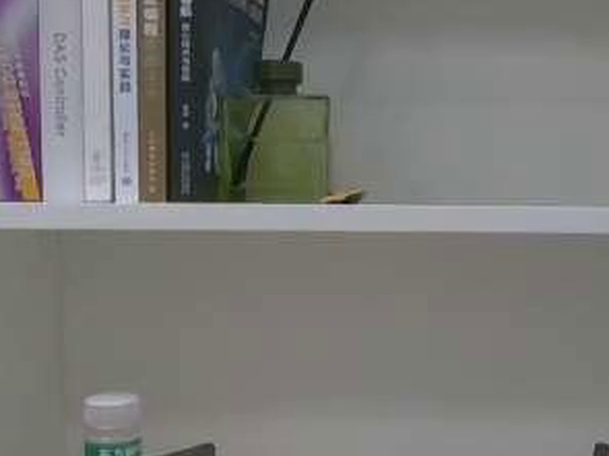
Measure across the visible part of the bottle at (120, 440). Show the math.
Real size: about 3.9 cm
Opposite edges: (86, 442), (142, 439)
Size in pixels = sqrt((142 - 86)^2 + (442 - 439)^2) = 56 px
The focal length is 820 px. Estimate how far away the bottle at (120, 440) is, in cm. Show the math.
Depth = focal length * real size / size in pixels = 820 * 3.9 / 56 = 57.1 cm
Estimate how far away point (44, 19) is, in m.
0.586
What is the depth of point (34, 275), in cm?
70.4
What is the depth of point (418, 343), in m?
0.807
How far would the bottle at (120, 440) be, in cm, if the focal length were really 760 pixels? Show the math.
Depth = focal length * real size / size in pixels = 760 * 3.9 / 56 = 52.9 cm
